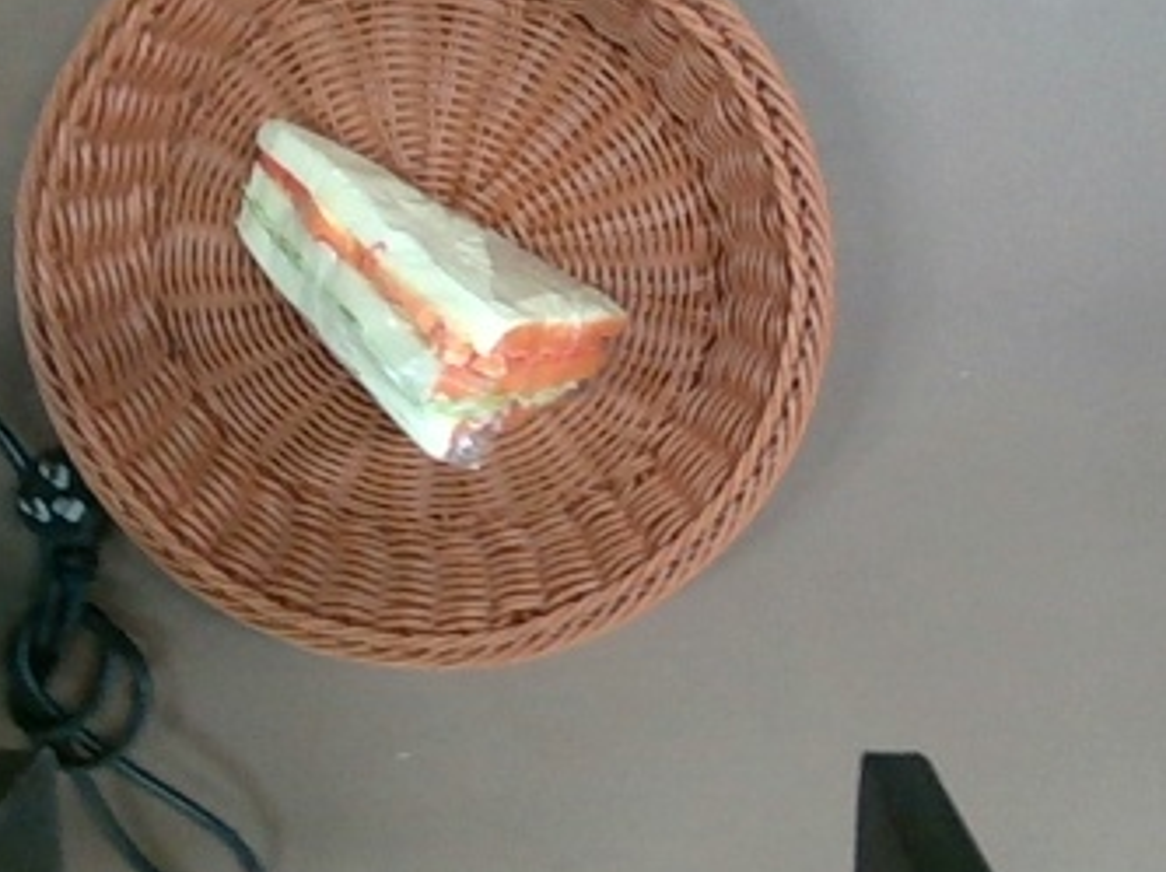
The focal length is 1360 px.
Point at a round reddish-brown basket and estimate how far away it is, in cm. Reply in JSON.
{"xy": [477, 26], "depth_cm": 50.5}
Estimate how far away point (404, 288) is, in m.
0.435
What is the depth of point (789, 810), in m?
0.594
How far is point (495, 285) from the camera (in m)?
0.439
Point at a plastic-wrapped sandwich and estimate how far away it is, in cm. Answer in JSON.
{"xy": [456, 323], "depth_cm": 42.0}
